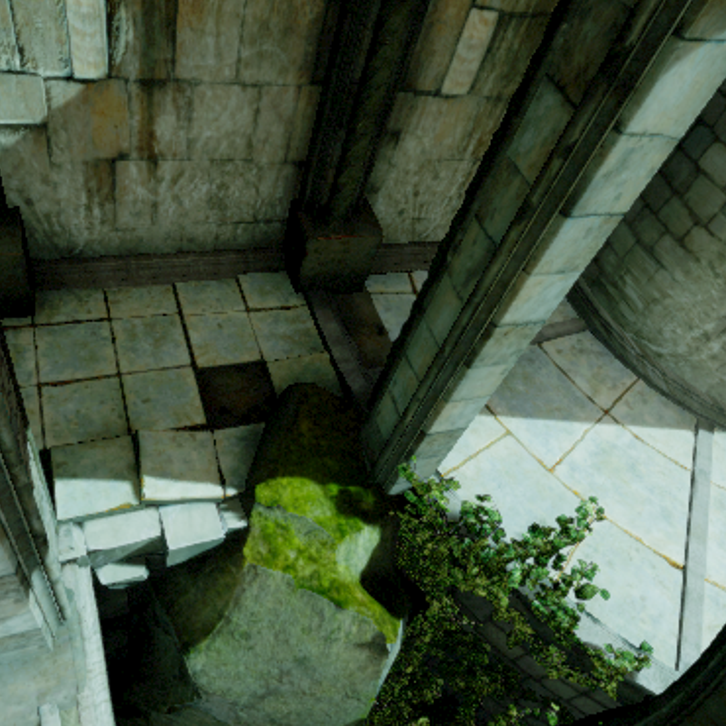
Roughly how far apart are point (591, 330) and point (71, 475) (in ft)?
23.6

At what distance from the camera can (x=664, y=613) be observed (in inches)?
266

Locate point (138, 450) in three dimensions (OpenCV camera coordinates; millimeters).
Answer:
(-2240, 876, 6085)

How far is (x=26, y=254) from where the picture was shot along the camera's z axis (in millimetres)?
6473

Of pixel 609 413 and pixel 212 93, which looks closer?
pixel 212 93

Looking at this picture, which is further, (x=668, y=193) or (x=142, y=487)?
(x=668, y=193)

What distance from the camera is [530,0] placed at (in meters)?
6.81

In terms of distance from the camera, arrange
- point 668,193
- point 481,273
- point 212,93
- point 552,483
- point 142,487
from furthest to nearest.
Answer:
point 668,193, point 552,483, point 212,93, point 142,487, point 481,273

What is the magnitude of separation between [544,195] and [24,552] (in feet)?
13.1

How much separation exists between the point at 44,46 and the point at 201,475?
412 cm

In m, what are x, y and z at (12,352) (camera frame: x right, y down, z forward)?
(-3.76, -0.10, 6.53)

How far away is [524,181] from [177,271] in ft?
16.4

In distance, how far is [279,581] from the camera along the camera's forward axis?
5.96 metres

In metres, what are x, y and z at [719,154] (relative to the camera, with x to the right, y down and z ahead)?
(4.13, -2.42, 7.65)

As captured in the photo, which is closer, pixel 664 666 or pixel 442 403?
pixel 442 403

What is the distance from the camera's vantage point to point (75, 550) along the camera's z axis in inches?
219

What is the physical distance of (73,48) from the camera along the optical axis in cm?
552

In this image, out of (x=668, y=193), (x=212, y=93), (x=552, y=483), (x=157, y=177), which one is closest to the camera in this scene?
(x=212, y=93)

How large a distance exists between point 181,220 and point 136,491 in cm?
329

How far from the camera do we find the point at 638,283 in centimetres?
889

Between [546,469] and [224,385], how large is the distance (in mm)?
3912

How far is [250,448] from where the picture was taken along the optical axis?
660 centimetres

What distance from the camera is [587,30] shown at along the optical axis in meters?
3.43
